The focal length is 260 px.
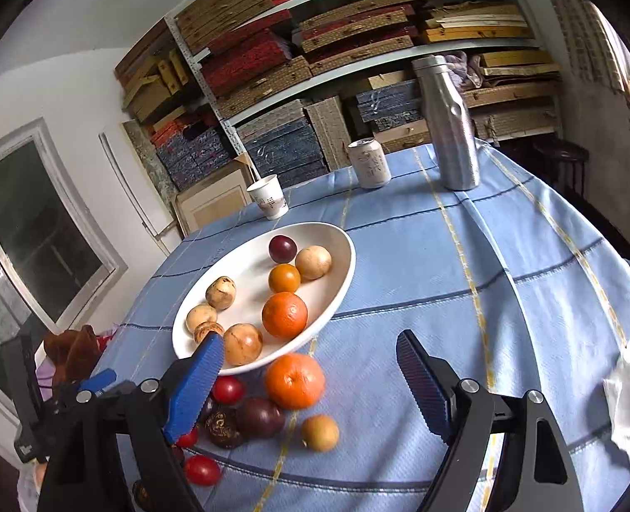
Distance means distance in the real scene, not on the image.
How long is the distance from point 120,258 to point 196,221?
550 millimetres

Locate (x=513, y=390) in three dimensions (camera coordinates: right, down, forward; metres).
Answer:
(0.133, 0.088, 0.115)

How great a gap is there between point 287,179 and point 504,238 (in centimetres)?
131.9

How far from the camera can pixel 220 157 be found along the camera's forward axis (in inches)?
56.77

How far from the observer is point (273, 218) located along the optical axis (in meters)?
0.56

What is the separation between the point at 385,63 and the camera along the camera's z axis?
39.25 inches

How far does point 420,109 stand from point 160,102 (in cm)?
154.8

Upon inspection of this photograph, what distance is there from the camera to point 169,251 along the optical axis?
1521 millimetres

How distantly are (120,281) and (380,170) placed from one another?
1.44 m

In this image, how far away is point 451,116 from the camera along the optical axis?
287mm

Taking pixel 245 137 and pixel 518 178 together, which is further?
pixel 245 137

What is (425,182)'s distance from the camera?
1.355 feet

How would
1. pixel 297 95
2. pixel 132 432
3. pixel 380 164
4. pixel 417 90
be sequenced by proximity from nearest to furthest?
pixel 132 432
pixel 380 164
pixel 417 90
pixel 297 95

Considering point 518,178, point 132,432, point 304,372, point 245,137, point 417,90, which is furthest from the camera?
point 245,137

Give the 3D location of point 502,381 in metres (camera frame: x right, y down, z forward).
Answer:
(0.128, 0.084, 0.124)

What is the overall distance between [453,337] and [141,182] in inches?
70.47

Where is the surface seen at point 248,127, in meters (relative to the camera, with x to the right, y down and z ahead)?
(-0.369, -0.725, 1.286)

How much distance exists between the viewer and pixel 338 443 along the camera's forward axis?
0.493ft

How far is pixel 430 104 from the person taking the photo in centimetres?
29.9

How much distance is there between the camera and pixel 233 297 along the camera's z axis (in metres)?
0.33

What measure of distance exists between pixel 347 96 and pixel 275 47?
47.3cm

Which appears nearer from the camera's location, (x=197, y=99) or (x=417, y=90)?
(x=417, y=90)

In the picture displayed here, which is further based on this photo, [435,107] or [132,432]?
[435,107]
